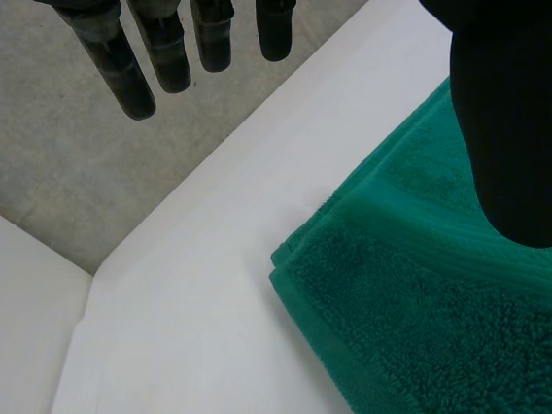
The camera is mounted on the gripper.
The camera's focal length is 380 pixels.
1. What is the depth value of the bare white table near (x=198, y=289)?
The image puts the bare white table near (x=198, y=289) at a depth of 34.1 centimeters.
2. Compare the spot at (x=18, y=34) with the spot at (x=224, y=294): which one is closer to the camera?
The nearer to the camera, of the spot at (x=18, y=34) and the spot at (x=224, y=294), is the spot at (x=224, y=294).
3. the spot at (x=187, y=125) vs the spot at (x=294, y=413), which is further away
When the spot at (x=187, y=125) and the spot at (x=294, y=413) are compared by camera distance, the farther is the spot at (x=187, y=125).
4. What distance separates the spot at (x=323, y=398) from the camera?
The range from the camera to the spot at (x=323, y=398) is 18.1 centimeters.
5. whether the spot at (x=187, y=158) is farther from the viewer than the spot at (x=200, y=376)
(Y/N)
Y.
